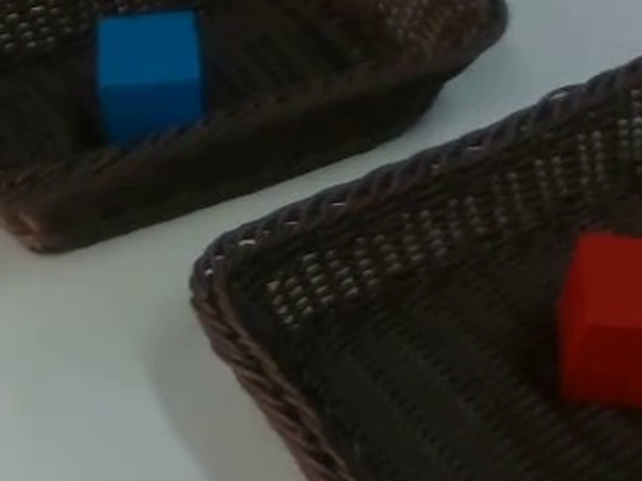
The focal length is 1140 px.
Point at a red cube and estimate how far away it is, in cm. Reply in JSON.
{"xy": [639, 308], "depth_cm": 43.4}
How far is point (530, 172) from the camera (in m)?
0.517
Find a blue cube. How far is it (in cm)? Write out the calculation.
Location: (150, 56)
Edge pixels: (97, 82), (200, 73)
Apparent size = sqrt((200 - 97)^2 + (82 - 73)^2) = 103 px
True size: about 4.9 cm
Distance = focal length * true size / apparent size = 1140 * 4.9 / 103 = 54.2 cm
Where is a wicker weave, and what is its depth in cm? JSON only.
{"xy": [340, 12], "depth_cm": 65.1}
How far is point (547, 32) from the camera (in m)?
0.651
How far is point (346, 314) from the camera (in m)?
0.505
